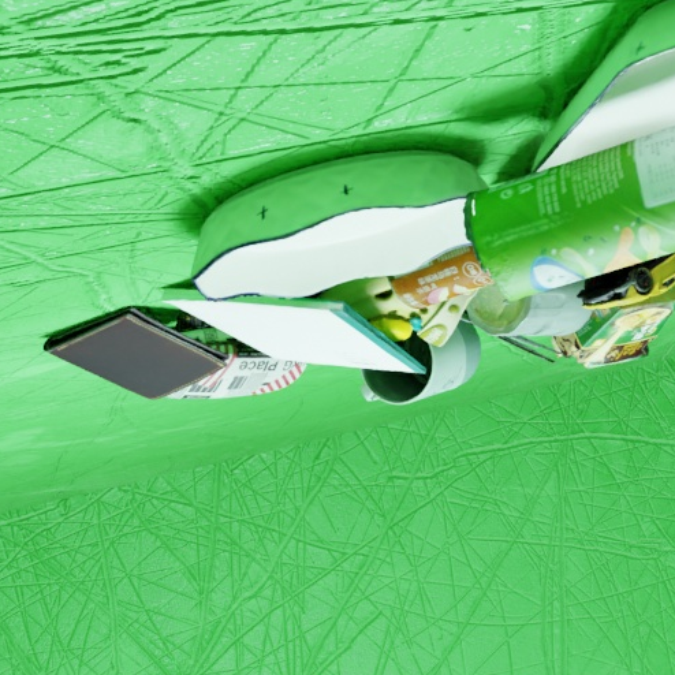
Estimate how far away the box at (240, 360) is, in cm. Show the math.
Opposite edges: (185, 334), (305, 369)
Actual size ≈ 11.7 cm
Size in pixels = √((305 − 185)² + (369 − 334)²) = 125 px
Focal length ≈ 1250 px
Distance from the camera = focal length × actual size ÷ size in pixels = 1250 × 11.7 ÷ 125 = 117.0 cm
